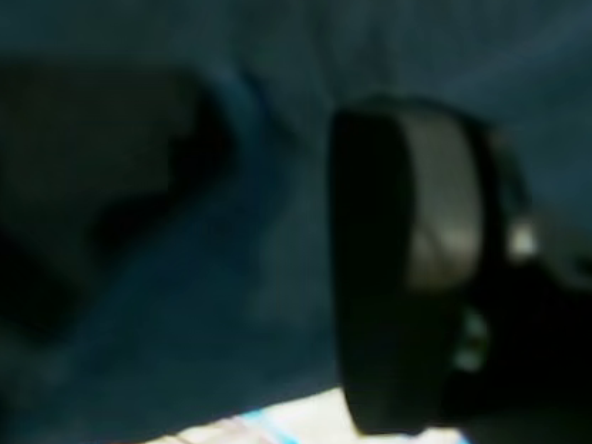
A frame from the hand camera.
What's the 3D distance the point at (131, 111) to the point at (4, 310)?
Best guess: 4.4 cm.
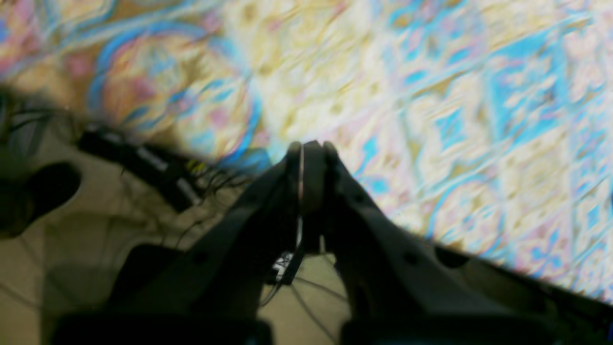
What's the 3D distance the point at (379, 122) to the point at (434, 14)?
Best guess: 8.4 cm.
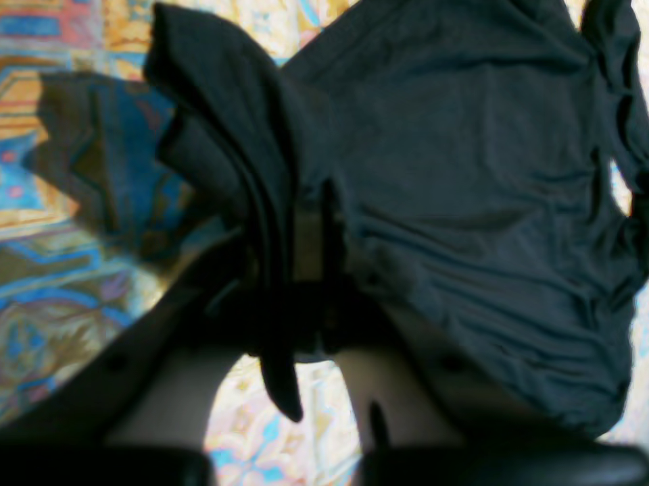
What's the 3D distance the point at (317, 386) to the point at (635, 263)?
Best guess: 46.8 cm.
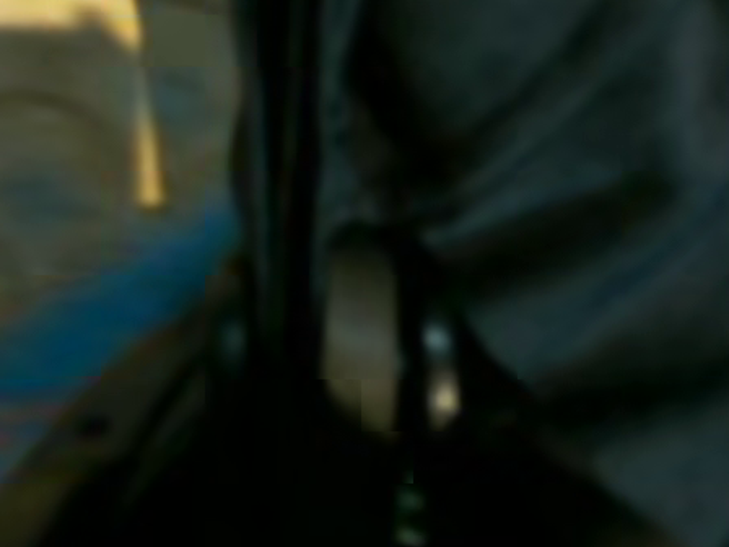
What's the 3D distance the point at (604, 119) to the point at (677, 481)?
Best guess: 6.4 cm.
